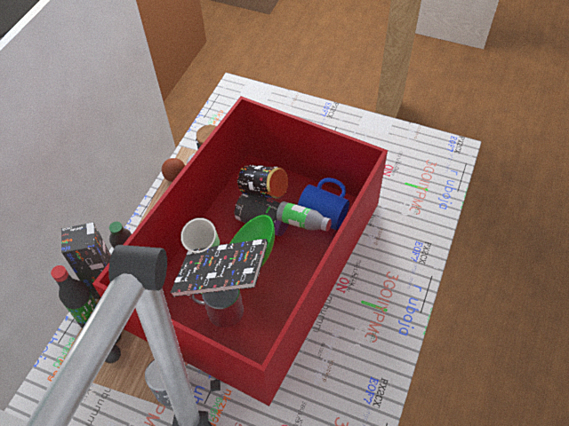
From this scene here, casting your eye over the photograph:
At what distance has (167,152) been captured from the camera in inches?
91.13

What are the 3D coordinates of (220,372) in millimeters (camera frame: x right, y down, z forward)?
(-135, 338, 1272)

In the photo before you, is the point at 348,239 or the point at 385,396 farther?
the point at 348,239

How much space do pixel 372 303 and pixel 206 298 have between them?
1.282 feet

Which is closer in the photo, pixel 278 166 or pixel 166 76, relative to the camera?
pixel 278 166

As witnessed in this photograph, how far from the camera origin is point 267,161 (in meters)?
1.673

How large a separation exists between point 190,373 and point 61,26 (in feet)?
3.047

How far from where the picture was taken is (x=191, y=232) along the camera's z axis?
1.364m

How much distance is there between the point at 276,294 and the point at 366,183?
1.133 ft

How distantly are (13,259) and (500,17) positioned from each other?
2.773 meters

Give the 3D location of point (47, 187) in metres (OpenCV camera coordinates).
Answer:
(-0.662, -0.071, 1.679)

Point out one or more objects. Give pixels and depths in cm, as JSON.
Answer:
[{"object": "can", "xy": [262, 181], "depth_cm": 141.8}]

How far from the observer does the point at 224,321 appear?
1.371 meters

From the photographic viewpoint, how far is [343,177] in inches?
61.42

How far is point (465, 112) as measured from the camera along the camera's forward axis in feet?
9.425

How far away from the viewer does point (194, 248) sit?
1364 mm

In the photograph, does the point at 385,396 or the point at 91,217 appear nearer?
the point at 385,396

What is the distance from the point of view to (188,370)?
4.426 feet
